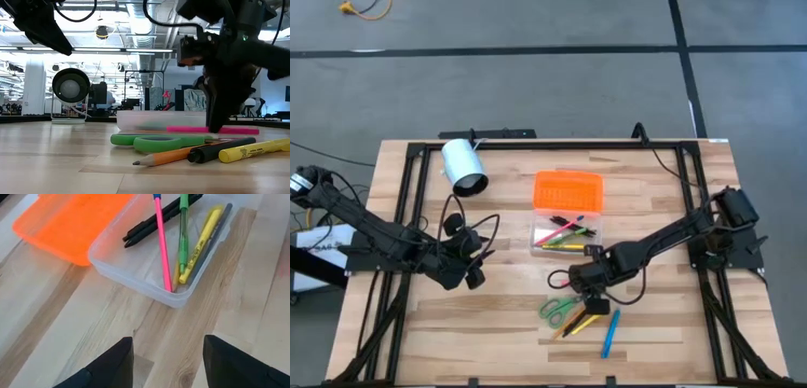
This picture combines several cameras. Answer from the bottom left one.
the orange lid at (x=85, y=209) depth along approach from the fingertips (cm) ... 32
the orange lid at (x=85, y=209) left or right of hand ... left
